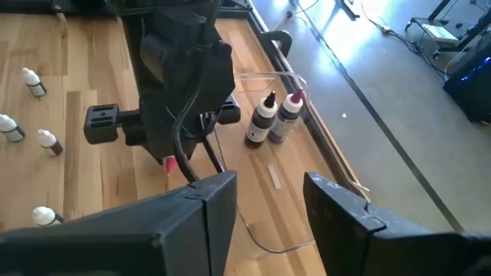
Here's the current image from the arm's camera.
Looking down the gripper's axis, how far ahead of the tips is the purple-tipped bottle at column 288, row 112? 0.288 metres
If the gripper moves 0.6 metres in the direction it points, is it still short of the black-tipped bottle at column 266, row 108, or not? no
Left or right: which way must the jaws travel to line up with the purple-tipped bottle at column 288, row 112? right
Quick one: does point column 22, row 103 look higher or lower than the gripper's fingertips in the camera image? higher
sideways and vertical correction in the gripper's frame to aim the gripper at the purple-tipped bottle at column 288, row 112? right: 0.049 metres, down: 0.043 metres
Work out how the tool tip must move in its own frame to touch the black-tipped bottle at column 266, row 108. right: 0.013 metres, down: 0.032 metres, forward: 0.265 metres
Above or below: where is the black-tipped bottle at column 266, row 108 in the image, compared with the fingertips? above
